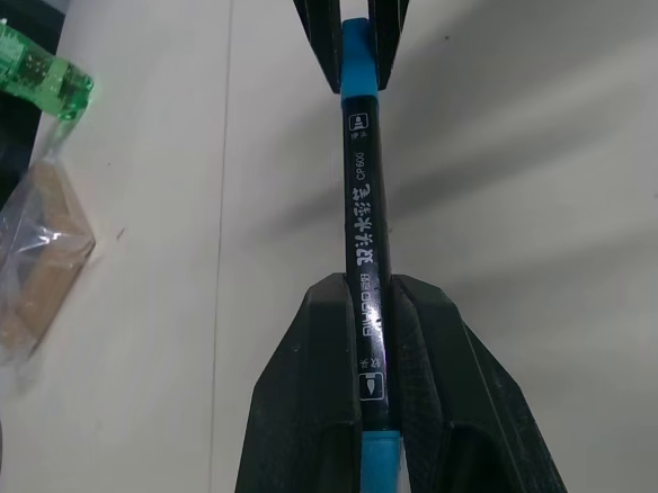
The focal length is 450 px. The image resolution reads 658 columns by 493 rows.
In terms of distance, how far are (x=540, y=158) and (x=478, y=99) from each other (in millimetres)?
37

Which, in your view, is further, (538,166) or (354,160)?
(538,166)

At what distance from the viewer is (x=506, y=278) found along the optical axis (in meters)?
0.144

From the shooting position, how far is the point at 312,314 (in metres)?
0.076

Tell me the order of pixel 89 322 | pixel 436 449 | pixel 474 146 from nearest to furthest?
pixel 436 449
pixel 474 146
pixel 89 322

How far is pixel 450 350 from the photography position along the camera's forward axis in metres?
0.068

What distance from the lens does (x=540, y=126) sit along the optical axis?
0.152 m

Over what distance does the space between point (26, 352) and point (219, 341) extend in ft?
0.814

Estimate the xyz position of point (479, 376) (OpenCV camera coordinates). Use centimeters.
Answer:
(2.2, 1.9, 6.4)

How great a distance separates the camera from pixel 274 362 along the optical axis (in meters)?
0.070

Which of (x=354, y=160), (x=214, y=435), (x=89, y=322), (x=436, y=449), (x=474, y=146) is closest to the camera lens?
(x=436, y=449)

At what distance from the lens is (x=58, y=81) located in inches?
17.84

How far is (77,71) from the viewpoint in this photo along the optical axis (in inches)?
18.55

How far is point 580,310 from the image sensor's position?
12.8 cm

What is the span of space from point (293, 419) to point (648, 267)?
0.113m

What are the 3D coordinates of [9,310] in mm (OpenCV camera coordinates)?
(-252, 50, 346)

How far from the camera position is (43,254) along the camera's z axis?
1.089 ft

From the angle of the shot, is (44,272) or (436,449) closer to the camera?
(436,449)

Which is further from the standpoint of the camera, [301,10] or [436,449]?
[301,10]

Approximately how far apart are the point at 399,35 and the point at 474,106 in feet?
0.207

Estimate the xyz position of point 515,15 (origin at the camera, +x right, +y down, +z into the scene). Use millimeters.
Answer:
(72, -89, 172)

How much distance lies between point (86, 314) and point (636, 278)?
344 mm

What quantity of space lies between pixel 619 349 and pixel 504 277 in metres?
0.038
